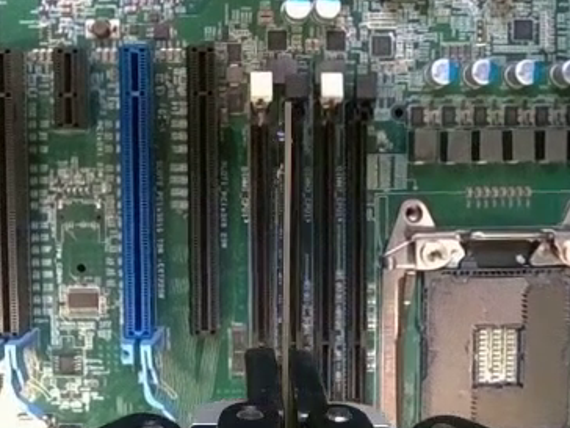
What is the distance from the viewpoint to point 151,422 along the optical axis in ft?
0.336

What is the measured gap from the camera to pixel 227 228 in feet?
0.654

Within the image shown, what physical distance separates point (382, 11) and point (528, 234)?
0.085 metres

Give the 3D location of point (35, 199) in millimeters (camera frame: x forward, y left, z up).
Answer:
(193, 80, 4)

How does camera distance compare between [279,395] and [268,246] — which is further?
[268,246]

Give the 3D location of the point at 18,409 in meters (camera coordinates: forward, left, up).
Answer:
(0.199, 0.088, -0.064)

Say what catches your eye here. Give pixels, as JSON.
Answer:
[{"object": "ram", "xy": [287, 315]}]

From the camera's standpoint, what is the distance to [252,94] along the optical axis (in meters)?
0.178

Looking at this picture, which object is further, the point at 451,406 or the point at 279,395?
the point at 451,406

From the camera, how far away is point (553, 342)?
21.1 cm

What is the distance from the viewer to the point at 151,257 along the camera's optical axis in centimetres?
19.3

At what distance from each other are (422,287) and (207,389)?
77 millimetres

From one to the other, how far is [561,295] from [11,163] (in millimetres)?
181

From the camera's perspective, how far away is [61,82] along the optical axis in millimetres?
180

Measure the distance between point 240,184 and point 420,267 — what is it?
0.207 ft

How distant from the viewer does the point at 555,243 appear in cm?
20.5

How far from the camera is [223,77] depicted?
195mm
